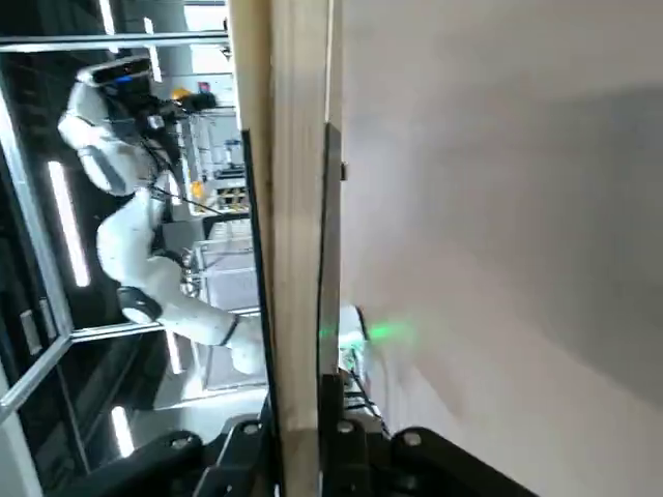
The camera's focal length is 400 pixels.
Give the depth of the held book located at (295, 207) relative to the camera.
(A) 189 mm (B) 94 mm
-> (B) 94 mm
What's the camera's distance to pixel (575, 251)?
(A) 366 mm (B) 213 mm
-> (A) 366 mm
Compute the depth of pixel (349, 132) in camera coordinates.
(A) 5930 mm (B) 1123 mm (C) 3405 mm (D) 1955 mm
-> (B) 1123 mm
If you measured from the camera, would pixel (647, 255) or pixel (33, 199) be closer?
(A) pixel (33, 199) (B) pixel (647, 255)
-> (B) pixel (647, 255)
